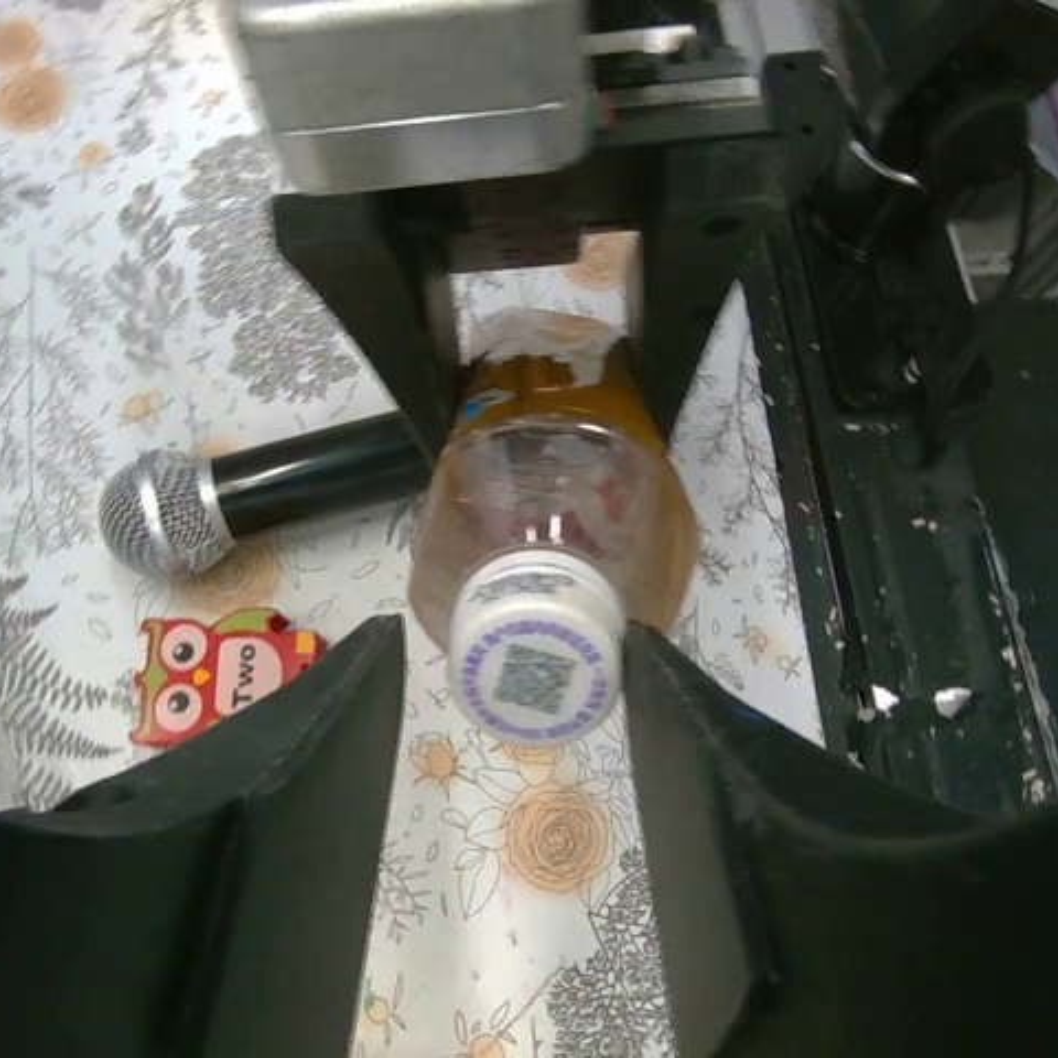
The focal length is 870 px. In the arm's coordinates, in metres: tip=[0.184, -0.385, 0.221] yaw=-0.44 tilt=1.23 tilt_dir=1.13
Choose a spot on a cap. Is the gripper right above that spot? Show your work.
Cap: at (534, 627)
Where the gripper would land: (512, 641)
Gap right in the picture: about 0.004 m
Gap up in the picture: about -0.001 m
Picture right, in the arm's axes = (cos(yaw), sin(yaw)) = (cos(-0.44), sin(-0.44)) = (0.905, -0.426)
Picture up, in the arm's axes = (-sin(yaw), cos(yaw)) = (0.426, 0.905)
Move = gap right * picture right + gap up * picture up = 0.004 * (0.905, -0.426) + (-0.001) * (0.426, 0.905) = (0.003, -0.003) m
Target = tip + move = (0.184, -0.385) + (0.003, -0.003) = (0.187, -0.388) m
Distance to move = sqrt(0.003^2 + (-0.003)^2) = 0.004 m
Lined up (within 0.02 m)? 0.004 < 0.02, so yes
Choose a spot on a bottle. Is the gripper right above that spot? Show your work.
Bottle: at (560, 534)
Where the gripper would land: (512, 641)
Gap right in the picture: about 0.009 m
Gap up in the picture: about 0.021 m
Picture right, in the arm's axes = (cos(yaw), sin(yaw)) = (cos(-0.44), sin(-0.44)) = (0.905, -0.426)
Picture up, in the arm's axes = (-sin(yaw), cos(yaw)) = (0.426, 0.905)
Move = gap right * picture right + gap up * picture up = 0.009 * (0.905, -0.426) + 0.021 * (0.426, 0.905) = (0.017, 0.015) m
Target = tip + move = (0.184, -0.385) + (0.017, 0.015) = (0.201, -0.370) m
Distance to move = sqrt(0.017^2 + 0.015^2) = 0.023 m
Lined up (within 0.02 m)? 0.023 >= 0.02, so no
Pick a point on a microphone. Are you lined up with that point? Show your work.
Microphone: at (177, 508)
Where the gripper would land: (512, 641)
Gap right in the picture: about -0.126 m
Gap up in the picture: about 0.083 m
Picture right, in the arm's axes = (cos(yaw), sin(yaw)) = (cos(-0.44), sin(-0.44)) = (0.905, -0.426)
Picture up, in the arm's axes = (-sin(yaw), cos(yaw)) = (0.426, 0.905)
Move = gap right * picture right + gap up * picture up = -0.126 * (0.905, -0.426) + 0.083 * (0.426, 0.905) = (-0.079, 0.129) m
Target = tip + move = (0.184, -0.385) + (-0.079, 0.129) = (0.105, -0.256) m
Distance to move = sqrt((-0.079)^2 + 0.129^2) = 0.151 m
Lined up (within 0.02 m)? 0.151 >= 0.02, so no
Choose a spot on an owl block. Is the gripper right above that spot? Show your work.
Owl block: at (208, 673)
Where the gripper would land: (512, 641)
Gap right in the picture: about -0.118 m
Gap up in the picture: about 0.028 m, after correcting for the viewing angle (in raw pixels, the point is below the landing spot)
Picture right, in the arm's axes = (cos(yaw), sin(yaw)) = (cos(-0.44), sin(-0.44)) = (0.905, -0.426)
Picture up, in the arm's axes = (-sin(yaw), cos(yaw)) = (0.426, 0.905)
Move = gap right * picture right + gap up * picture up = -0.118 * (0.905, -0.426) + 0.028 * (0.426, 0.905) = (-0.095, 0.076) m
Target = tip + move = (0.184, -0.385) + (-0.095, 0.076) = (0.089, -0.309) m
Distance to move = sqrt((-0.095)^2 + 0.076^2) = 0.122 m
Lined up (within 0.02 m)? 0.122 >= 0.02, so no
